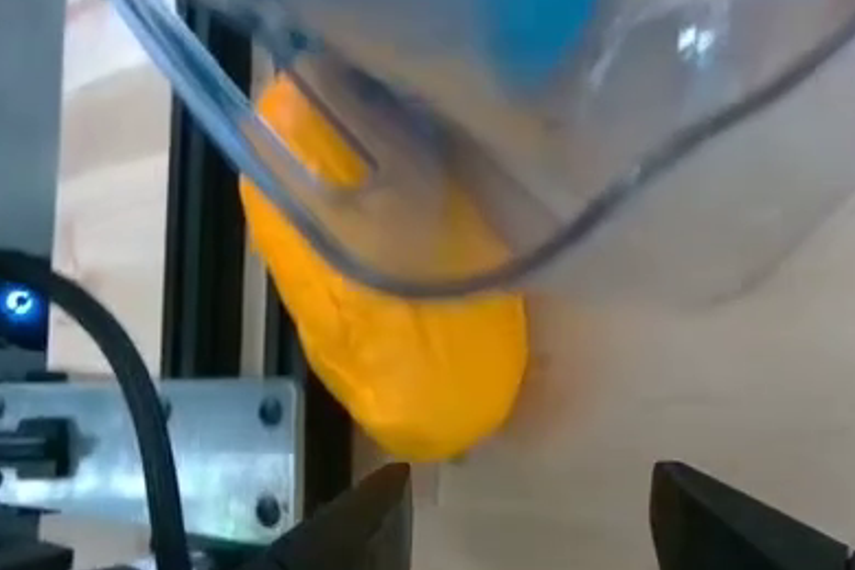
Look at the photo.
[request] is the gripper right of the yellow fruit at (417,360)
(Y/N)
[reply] Y
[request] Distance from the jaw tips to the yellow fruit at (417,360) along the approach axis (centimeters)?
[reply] 6.2
